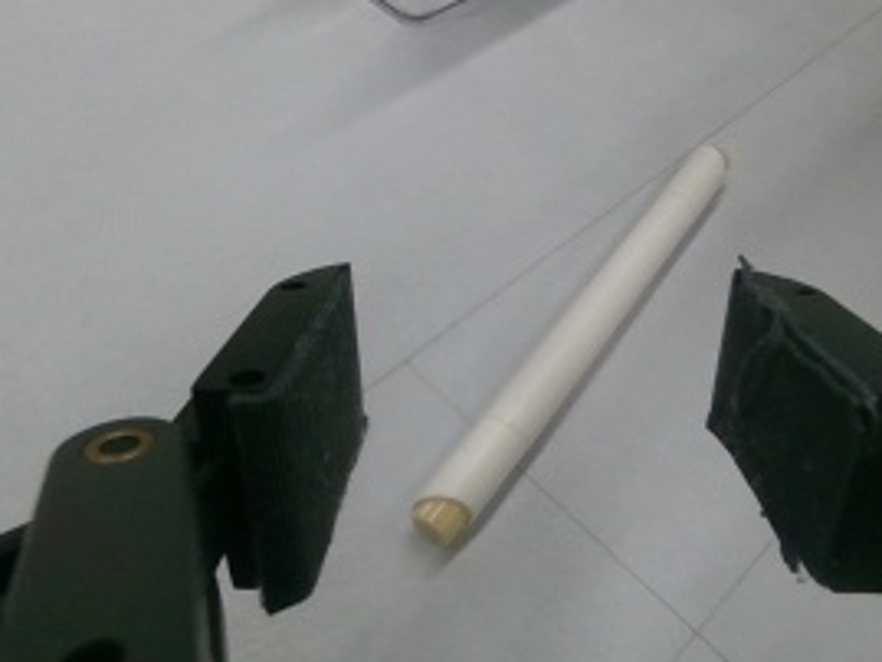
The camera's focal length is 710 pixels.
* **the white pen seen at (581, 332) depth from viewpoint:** 18 cm
